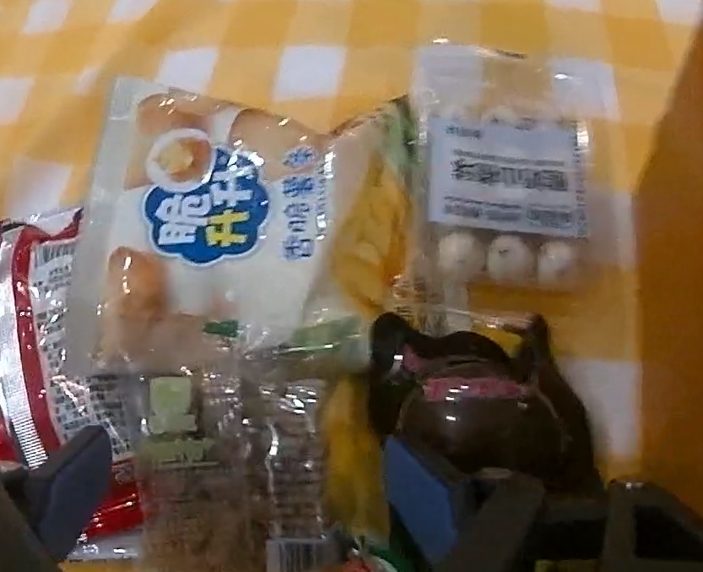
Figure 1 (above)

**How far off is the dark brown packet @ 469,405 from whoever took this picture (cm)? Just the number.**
16.7

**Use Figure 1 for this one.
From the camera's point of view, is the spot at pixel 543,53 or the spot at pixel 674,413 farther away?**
spot at pixel 543,53

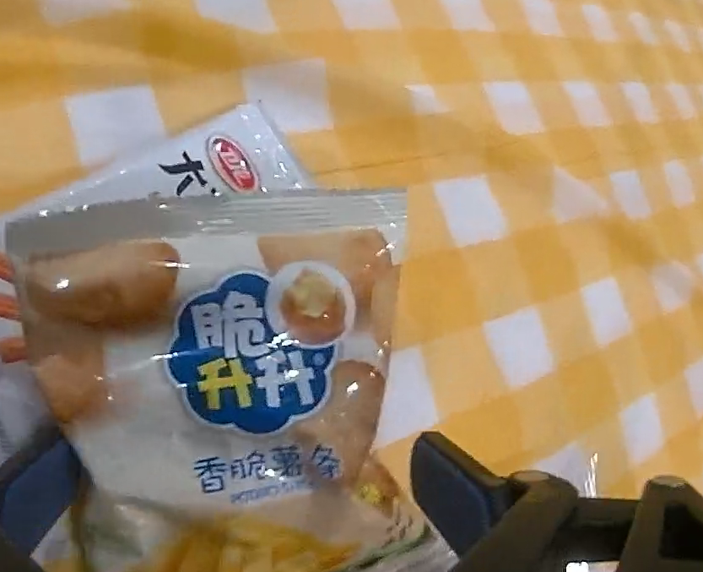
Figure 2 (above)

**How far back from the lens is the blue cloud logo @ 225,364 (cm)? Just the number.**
14.3

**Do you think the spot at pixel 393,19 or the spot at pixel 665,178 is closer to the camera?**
spot at pixel 393,19

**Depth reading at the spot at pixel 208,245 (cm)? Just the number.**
14.8

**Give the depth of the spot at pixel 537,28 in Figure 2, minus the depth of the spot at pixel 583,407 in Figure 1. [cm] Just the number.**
13.0

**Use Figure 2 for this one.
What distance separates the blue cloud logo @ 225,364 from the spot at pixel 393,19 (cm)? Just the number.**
18.8

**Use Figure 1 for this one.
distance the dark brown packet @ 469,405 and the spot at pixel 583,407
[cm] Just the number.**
4.6

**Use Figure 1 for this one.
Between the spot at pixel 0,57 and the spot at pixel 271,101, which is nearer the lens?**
spot at pixel 271,101

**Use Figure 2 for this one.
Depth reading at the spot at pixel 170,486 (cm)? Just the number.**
13.7

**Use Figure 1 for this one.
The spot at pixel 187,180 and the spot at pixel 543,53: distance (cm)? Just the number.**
15.5

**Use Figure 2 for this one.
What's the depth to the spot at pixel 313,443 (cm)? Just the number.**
14.7

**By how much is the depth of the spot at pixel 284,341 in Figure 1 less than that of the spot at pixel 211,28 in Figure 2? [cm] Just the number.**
3.7

